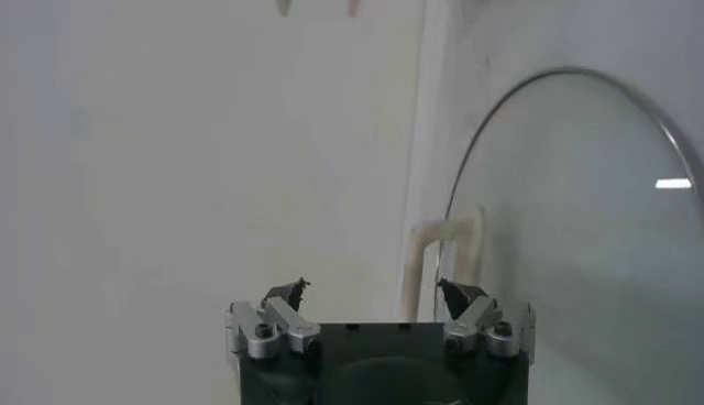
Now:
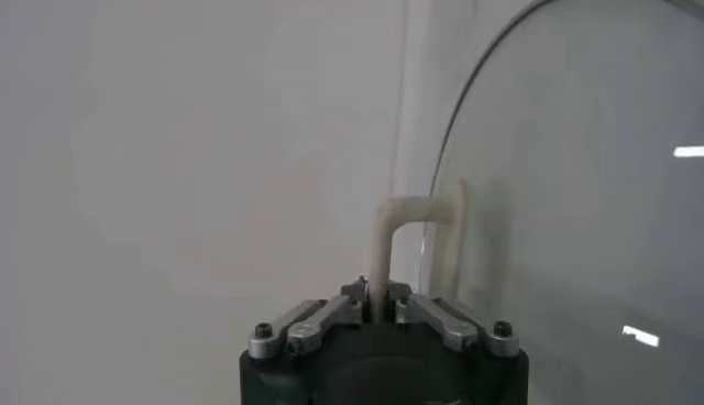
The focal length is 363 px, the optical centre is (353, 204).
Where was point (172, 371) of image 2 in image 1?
[195, 377]
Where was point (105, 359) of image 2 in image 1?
[134, 363]
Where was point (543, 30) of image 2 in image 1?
[542, 96]
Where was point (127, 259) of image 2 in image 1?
[160, 269]
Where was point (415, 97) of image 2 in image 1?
[429, 130]
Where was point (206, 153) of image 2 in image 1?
[236, 174]
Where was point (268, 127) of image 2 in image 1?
[294, 152]
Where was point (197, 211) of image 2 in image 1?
[226, 227]
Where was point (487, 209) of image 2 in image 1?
[496, 234]
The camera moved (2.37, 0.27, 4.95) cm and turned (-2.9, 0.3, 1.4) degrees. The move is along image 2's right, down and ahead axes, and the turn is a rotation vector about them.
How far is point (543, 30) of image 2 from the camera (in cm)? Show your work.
In image 1: (542, 96)
Lens distortion: small
Corrected for the turn = (542, 96) rotated by (2.9, -0.3, -1.4) degrees = (540, 71)
Parallax in y = 71 - 30 = 41 px
Pixels from centre = 71 - 204 = -133 px
Depth = (focal length × move down - pixels from centre × move ahead) / parallax = (363 × 0.27 - (-133) × 4.95) / 41 = (98.01 - (-658.35)) / 41 = 756.36 / 41 = 18.4 cm
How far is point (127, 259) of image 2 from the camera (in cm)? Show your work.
In image 1: (160, 269)
Lens distortion: small
Corrected for the turn = (160, 269) rotated by (2.9, -0.3, -1.4) degrees = (161, 255)
Parallax in x = 161 - 127 = 34 px
Pixels from centre = 161 - 353 = -192 px
Depth = (focal length × move right - pixels from centre × move ahead) / parallax = (363 × 2.37 - (-192) × 4.95) / 34 = (860.31 - (-950.4)) / 34 = 1810.71 / 34 = 53.3 cm
